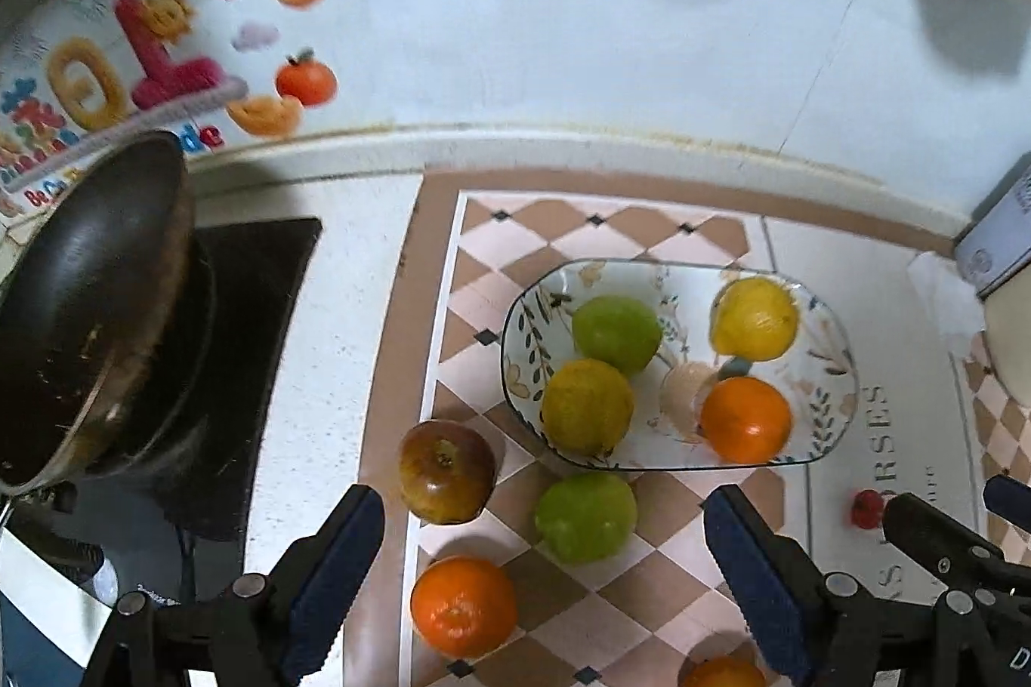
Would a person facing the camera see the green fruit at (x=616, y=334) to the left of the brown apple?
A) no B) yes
B

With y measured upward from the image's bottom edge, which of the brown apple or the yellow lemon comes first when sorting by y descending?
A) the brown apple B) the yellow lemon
B

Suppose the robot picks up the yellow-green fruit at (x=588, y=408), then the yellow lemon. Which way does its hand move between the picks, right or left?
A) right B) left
A

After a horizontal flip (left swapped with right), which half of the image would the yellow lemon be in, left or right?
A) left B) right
A

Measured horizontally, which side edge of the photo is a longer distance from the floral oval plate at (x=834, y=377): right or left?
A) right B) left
B

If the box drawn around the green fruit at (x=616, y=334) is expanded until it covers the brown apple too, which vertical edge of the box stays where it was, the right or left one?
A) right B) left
A

